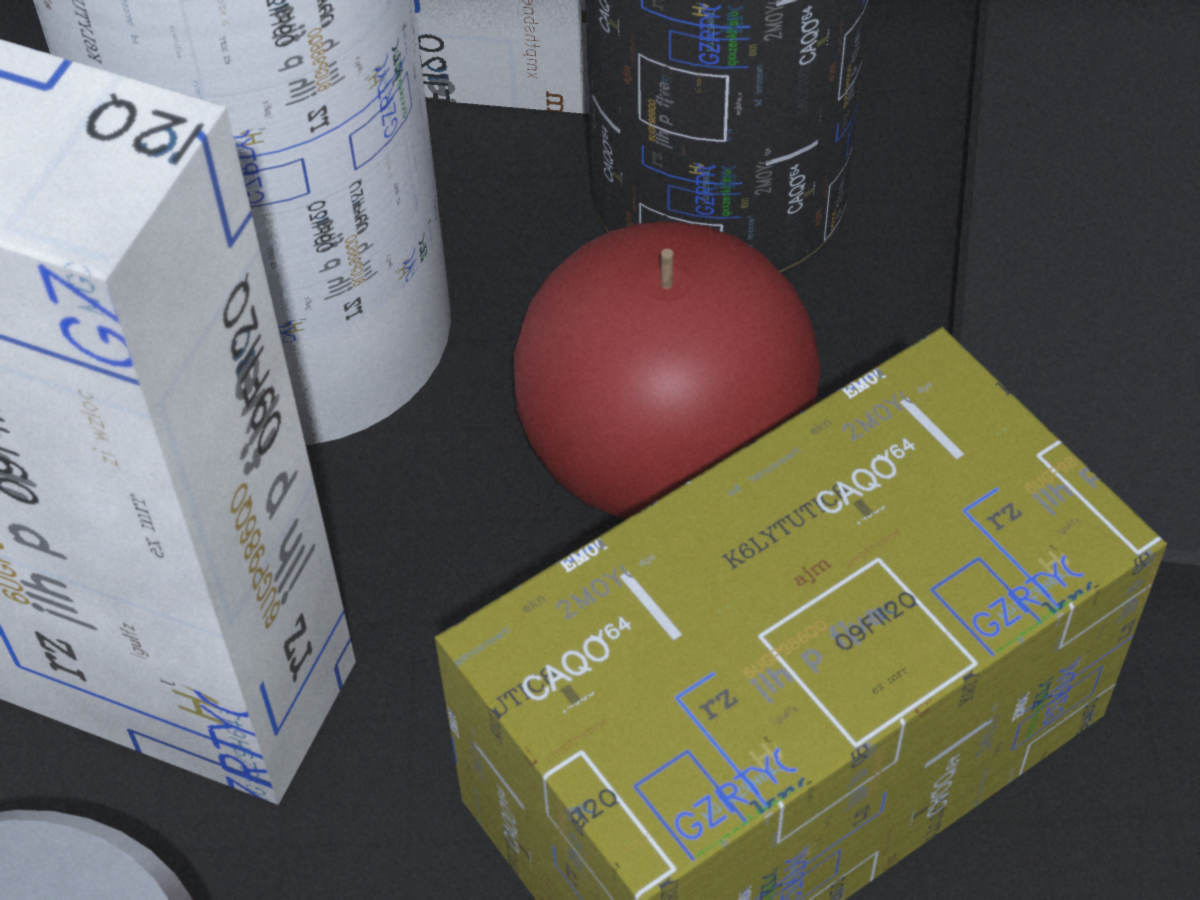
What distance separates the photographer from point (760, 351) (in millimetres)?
454

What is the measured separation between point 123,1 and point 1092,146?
26.1 cm

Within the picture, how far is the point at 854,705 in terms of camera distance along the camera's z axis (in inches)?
15.26

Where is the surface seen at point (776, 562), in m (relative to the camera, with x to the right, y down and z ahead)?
(0.034, 0.021, 0.405)

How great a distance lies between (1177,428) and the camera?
494mm

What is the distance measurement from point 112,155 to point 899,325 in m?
0.252

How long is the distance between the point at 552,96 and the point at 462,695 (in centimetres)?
21.6

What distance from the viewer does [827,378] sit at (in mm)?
519

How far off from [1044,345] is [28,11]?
29.8cm

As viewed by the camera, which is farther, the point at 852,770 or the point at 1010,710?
the point at 1010,710

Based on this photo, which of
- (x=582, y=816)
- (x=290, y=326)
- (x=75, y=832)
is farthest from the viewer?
(x=290, y=326)

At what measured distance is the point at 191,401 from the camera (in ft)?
1.157

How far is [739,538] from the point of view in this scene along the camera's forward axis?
0.409 metres

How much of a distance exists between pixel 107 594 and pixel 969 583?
0.163 metres

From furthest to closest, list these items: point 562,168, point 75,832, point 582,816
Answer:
point 562,168 > point 75,832 > point 582,816

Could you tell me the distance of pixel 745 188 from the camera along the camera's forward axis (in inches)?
19.81

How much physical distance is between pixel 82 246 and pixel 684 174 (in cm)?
21.3

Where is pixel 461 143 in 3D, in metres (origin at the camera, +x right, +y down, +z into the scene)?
(-0.037, -0.081, 0.566)

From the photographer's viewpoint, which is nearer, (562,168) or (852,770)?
(852,770)

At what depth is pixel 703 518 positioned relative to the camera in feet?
1.350

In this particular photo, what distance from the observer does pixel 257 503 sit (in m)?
0.393

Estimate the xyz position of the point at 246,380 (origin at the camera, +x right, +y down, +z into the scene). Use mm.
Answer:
(-62, -12, 371)
